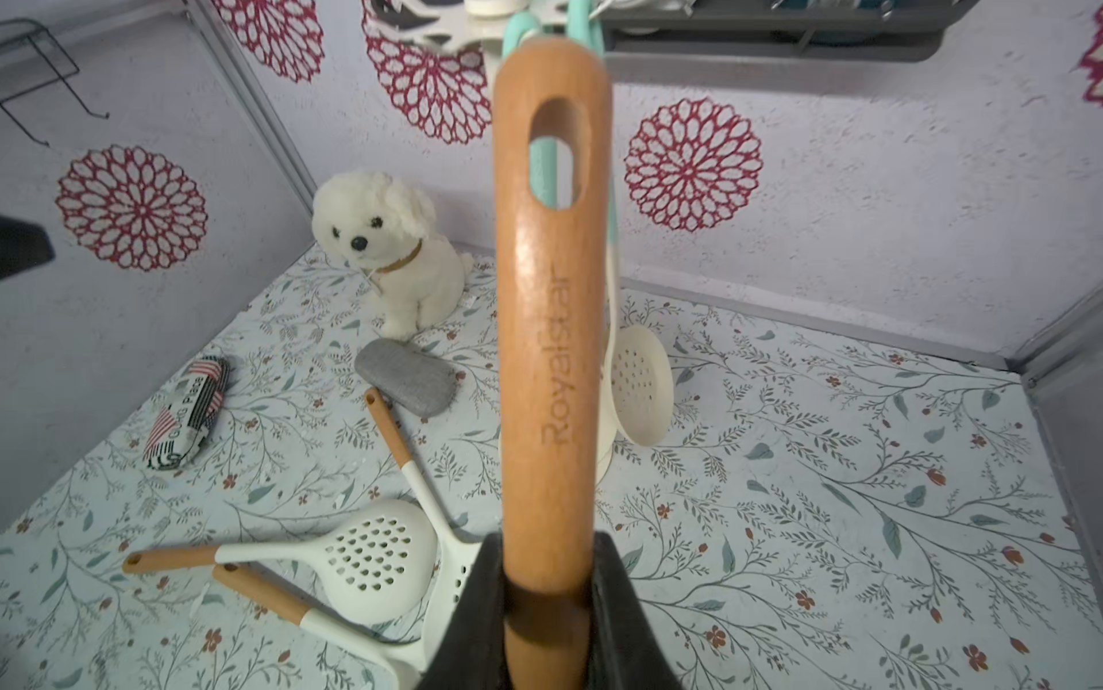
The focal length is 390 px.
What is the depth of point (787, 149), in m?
0.446
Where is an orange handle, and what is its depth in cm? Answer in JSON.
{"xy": [373, 396], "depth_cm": 51.6}
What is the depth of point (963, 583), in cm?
35.6
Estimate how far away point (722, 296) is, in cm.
60.6
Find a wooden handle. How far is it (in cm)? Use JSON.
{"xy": [553, 94], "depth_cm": 5.8}
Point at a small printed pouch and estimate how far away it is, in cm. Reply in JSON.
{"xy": [185, 420], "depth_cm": 50.1}
